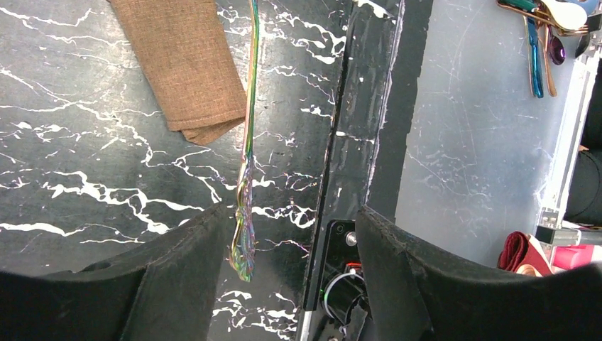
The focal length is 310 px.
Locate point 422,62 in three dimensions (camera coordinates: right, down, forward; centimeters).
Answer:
(18.1, -15.9, 43.5)

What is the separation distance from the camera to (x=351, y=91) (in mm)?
395

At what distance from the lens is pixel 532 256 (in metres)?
0.507

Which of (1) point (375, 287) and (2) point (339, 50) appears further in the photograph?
(2) point (339, 50)

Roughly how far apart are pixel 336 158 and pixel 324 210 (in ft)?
0.231

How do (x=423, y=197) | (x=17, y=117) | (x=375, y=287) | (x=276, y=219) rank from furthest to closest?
(x=423, y=197)
(x=276, y=219)
(x=17, y=117)
(x=375, y=287)

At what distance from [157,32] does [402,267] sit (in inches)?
11.20

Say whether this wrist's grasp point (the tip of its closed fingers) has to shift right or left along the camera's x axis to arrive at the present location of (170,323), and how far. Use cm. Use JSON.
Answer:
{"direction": "left", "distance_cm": 3.1}

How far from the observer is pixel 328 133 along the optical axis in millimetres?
389

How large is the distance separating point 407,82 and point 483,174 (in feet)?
0.752

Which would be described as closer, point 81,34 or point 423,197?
point 81,34

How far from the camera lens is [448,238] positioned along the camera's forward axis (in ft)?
1.660

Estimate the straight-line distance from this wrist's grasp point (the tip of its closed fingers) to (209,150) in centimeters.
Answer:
20.9

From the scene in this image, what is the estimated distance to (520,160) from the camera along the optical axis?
1.843ft

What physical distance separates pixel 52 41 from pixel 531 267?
2.279 feet

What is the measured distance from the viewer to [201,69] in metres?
0.292

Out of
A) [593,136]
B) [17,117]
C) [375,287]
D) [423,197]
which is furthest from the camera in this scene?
[593,136]

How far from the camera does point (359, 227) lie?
14.0 centimetres

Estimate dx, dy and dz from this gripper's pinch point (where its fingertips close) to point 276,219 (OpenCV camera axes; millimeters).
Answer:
(-21, 38, 226)

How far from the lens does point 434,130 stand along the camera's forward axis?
0.461 meters

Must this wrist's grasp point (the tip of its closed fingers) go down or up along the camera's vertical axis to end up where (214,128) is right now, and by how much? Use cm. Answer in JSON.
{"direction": "up", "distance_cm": 6.6}

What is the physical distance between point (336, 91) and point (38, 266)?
1.193 feet

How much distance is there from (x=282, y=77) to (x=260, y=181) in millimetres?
123

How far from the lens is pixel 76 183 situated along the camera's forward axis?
0.287 meters

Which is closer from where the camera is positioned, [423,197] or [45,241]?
[45,241]

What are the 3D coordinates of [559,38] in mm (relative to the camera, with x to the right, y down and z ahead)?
(477, -244, 549)

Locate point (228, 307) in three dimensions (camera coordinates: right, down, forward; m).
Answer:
(-0.080, 0.160, 0.365)
